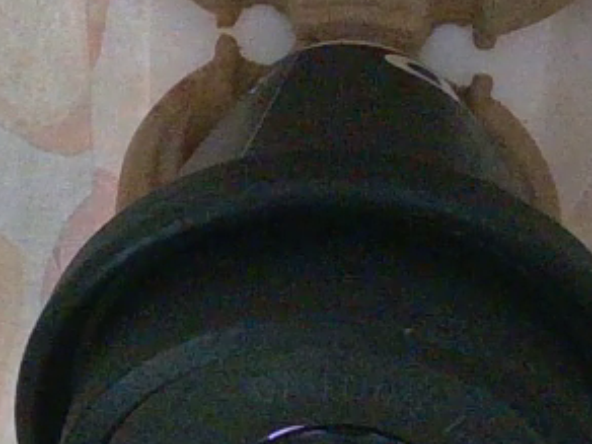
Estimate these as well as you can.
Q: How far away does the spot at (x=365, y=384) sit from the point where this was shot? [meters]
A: 0.082 m
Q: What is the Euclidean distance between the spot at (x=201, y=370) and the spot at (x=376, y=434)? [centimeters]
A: 2.0 cm
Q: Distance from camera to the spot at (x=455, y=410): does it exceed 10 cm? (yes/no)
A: no
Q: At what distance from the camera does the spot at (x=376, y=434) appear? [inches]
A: 3.3 in
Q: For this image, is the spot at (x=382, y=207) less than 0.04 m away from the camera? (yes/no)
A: no
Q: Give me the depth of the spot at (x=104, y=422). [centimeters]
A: 8.5 cm
